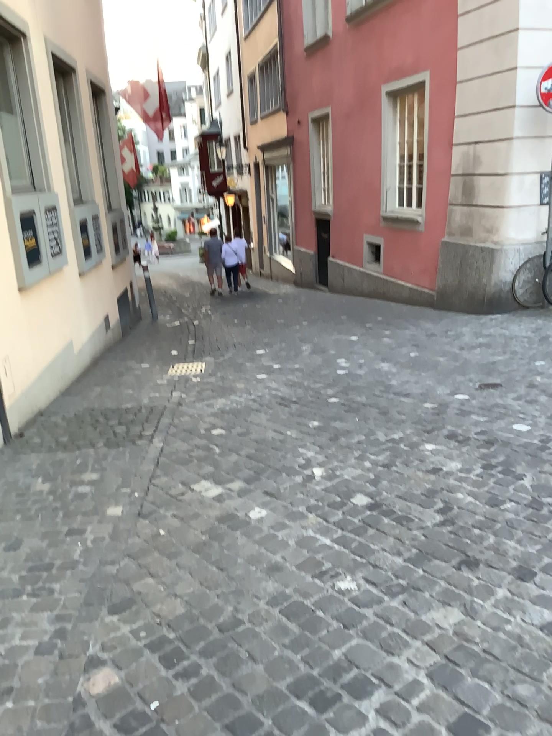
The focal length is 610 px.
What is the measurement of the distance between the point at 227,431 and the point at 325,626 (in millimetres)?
2251

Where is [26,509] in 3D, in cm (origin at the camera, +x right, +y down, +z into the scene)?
(-131, 78, 320)

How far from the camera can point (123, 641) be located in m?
2.10

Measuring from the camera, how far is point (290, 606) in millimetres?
2217

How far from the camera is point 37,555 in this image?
8.93 feet

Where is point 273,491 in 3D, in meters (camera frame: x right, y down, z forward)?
(-0.01, 0.70, 3.22)

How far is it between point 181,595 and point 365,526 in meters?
0.90

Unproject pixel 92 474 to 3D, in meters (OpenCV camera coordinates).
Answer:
(-1.09, 0.68, 3.64)

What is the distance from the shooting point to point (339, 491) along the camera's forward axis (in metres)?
3.17

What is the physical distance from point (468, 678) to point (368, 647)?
0.32 metres

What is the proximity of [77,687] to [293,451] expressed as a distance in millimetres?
2075

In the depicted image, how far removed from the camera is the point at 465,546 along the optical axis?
101 inches

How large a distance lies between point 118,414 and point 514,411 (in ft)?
9.75

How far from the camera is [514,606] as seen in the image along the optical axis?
84.3 inches

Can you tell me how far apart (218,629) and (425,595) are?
0.76 metres

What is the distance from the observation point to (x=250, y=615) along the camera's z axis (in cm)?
219

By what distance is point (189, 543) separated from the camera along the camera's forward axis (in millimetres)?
2742

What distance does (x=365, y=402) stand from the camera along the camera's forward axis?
4.68m
